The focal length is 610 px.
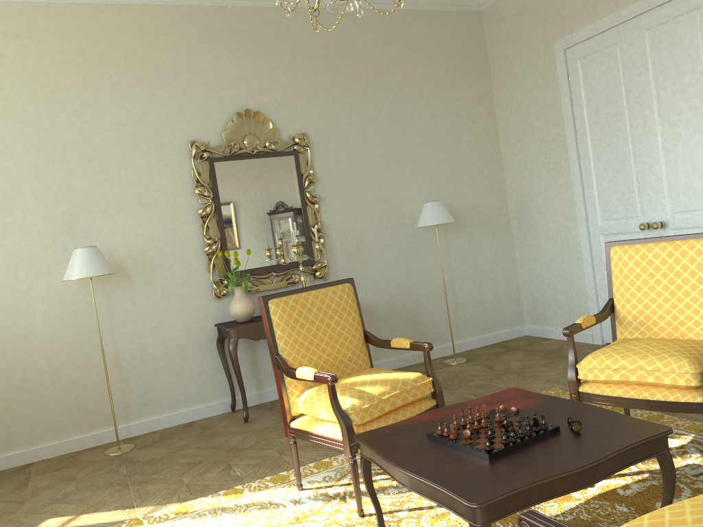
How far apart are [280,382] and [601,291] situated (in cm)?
354

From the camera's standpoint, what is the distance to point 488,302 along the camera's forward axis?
641 cm

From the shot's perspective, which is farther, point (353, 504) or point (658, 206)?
point (658, 206)

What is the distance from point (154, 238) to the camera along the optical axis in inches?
198

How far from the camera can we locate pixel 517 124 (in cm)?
622

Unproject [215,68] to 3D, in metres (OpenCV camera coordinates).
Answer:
(-1.18, -1.68, 5.27)

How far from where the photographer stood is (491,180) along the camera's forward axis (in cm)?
645

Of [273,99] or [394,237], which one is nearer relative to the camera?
[273,99]

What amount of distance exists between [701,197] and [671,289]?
1.75 metres

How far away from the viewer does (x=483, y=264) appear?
21.0 ft

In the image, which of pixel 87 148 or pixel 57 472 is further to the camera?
pixel 87 148

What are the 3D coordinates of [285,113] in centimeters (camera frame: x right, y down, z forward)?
(-60, -136, 552)

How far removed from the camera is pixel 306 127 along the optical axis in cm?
561

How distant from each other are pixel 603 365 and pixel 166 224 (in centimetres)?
356

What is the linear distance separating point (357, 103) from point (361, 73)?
30 cm

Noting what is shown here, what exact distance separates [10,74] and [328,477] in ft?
12.5

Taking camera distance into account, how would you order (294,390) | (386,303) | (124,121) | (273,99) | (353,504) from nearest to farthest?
(353,504) → (294,390) → (124,121) → (273,99) → (386,303)

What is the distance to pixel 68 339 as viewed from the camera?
15.6 ft

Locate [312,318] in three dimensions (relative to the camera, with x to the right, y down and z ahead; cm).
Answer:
(-22, 31, 344)

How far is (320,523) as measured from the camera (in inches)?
114

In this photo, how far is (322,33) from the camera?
5.69 metres

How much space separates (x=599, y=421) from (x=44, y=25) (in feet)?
15.7

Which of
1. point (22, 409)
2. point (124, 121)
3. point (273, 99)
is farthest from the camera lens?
point (273, 99)
